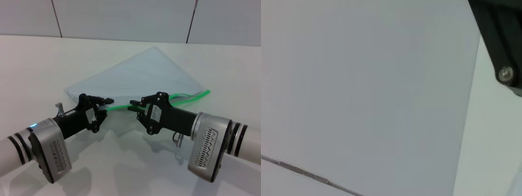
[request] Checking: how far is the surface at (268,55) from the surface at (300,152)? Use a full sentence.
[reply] The direct distance between the surface at (268,55) and the surface at (300,152) works out to 105 millimetres.
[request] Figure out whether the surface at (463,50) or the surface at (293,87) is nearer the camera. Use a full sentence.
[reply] Of the surface at (293,87) and the surface at (463,50), the camera is closer to the surface at (293,87).
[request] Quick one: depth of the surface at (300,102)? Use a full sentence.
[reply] From the viewpoint of this photo, the surface at (300,102) is 575 millimetres away.
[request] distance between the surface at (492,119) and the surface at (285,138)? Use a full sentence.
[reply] The distance of the surface at (492,119) from the surface at (285,138) is about 197 millimetres.
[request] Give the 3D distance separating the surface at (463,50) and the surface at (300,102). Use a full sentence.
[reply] Between the surface at (463,50) and the surface at (300,102), the distance is 234 millimetres.
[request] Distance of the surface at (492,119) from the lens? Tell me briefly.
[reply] The surface at (492,119) is at a depth of 568 millimetres.
